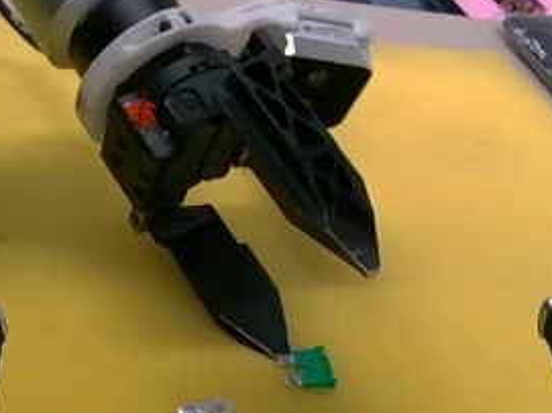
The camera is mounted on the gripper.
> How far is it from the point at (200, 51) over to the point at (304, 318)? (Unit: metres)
Roughly 0.112 m
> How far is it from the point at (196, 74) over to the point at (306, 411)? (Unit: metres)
Roughly 0.124 m
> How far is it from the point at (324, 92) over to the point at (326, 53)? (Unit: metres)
Roughly 0.017 m
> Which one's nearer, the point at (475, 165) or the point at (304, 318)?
The point at (304, 318)
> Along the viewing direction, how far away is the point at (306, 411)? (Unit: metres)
Roughly 0.283 m
